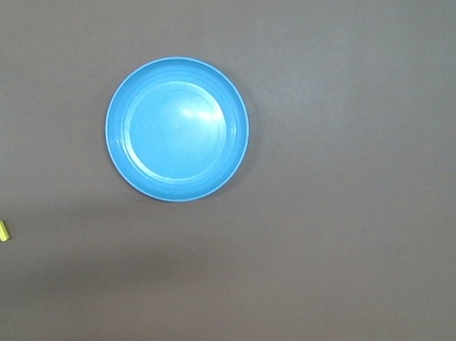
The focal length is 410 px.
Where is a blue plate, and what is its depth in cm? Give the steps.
Location: (177, 117)
Edges: (106, 129), (248, 129)
Size in pixels = 248 - 106 = 142 px
Actual size ~ 19.7 cm
Depth = focal length * actual size / size in pixels = 410 * 19.7 / 142 = 56.9 cm
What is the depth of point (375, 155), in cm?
58.3
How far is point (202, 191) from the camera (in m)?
0.581
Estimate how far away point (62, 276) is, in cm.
62.6
